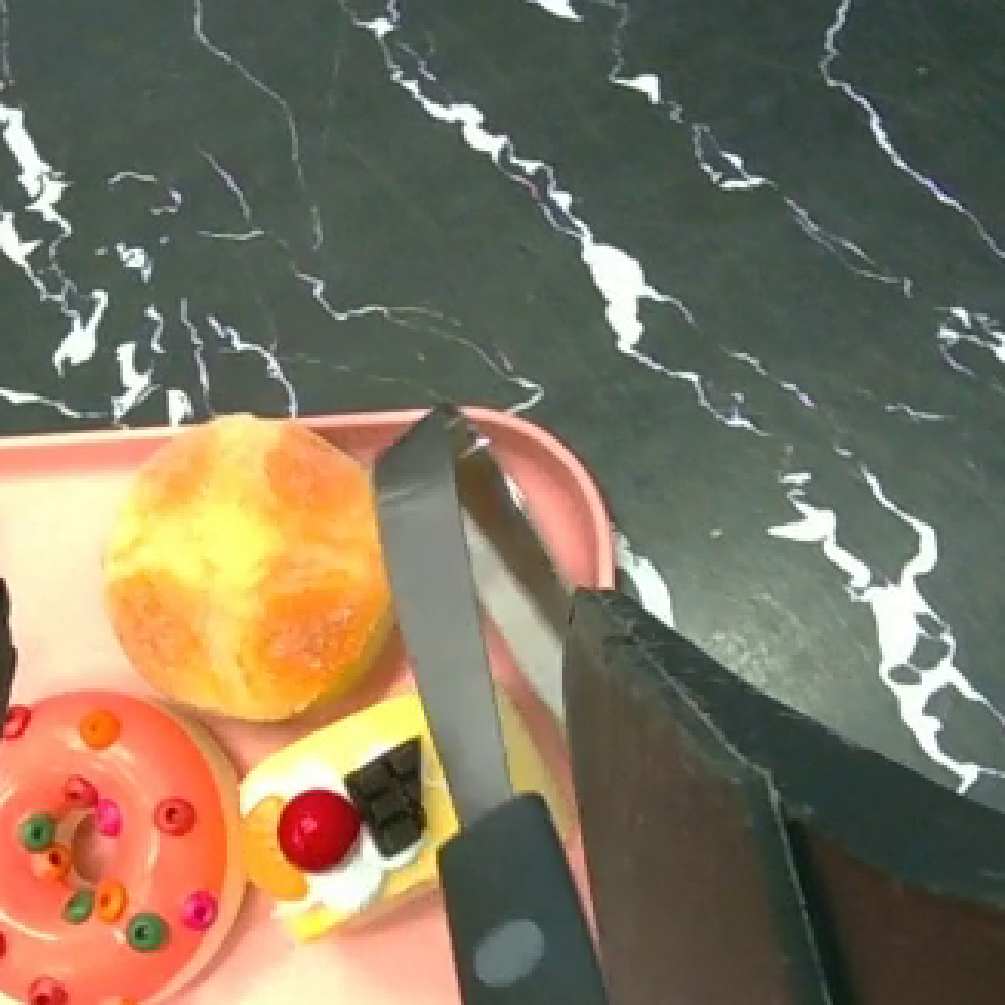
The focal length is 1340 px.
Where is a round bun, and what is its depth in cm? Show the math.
Position in the image: (250, 576)
Edges: (218, 421), (268, 721)
Apparent size = sqrt((268 - 218)**2 + (721 - 421)**2) = 304 px
True size ~ 6.4 cm
Depth = focal length * true size / apparent size = 1340 * 6.4 / 304 = 28.2 cm
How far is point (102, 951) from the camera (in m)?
0.267
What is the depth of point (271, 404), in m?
0.326
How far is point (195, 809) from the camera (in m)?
0.272
